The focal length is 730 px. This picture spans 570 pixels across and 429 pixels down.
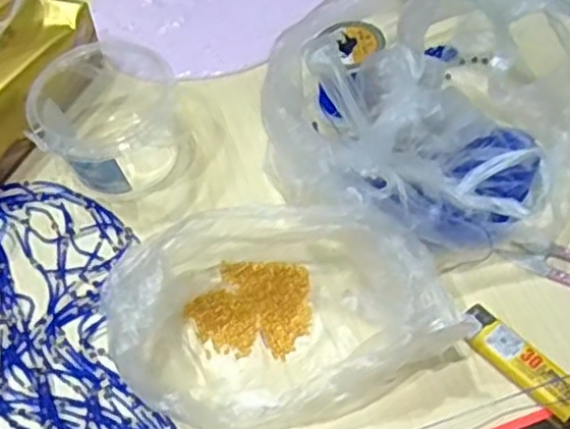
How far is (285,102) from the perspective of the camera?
425 millimetres

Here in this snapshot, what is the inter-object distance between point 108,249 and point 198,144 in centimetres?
10.5

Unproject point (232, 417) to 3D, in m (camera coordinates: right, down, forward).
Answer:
(-0.029, 0.114, 0.410)

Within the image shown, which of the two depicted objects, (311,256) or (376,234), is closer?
(376,234)

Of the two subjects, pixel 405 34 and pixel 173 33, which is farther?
pixel 173 33

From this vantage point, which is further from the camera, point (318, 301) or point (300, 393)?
point (318, 301)

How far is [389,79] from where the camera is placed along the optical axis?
0.47 m

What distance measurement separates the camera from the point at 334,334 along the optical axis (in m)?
0.44

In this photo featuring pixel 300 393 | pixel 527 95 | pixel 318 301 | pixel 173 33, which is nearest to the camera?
pixel 300 393

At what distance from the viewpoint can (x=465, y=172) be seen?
477 mm

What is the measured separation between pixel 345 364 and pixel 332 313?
0.06 metres

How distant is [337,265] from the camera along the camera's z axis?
1.532 feet

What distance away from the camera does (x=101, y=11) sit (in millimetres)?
609

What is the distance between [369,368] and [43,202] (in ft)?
0.87

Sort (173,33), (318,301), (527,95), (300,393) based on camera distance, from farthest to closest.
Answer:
(173,33), (527,95), (318,301), (300,393)

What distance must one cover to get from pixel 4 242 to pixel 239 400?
20.6cm

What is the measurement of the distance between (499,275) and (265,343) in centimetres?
15.3

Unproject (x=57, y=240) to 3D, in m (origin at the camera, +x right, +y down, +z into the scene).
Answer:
(-0.155, 0.018, 0.499)

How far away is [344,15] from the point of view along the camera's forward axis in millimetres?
424

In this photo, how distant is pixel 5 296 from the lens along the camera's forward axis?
476 mm

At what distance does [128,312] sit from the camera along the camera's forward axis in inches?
15.81

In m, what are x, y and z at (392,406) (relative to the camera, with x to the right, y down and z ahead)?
(0.062, 0.110, 0.418)

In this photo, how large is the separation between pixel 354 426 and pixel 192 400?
0.09 metres
